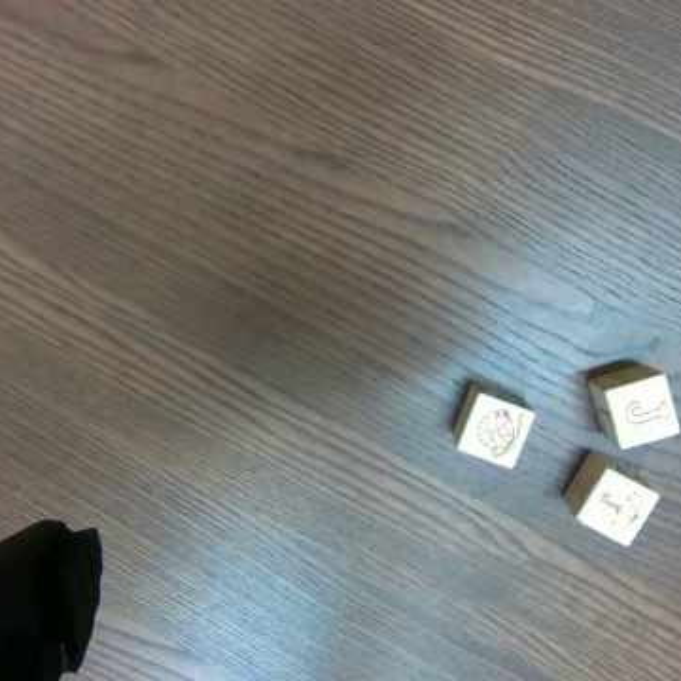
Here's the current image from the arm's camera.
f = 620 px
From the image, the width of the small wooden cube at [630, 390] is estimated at 3.3 cm.
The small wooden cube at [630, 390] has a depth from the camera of 28.9 cm.
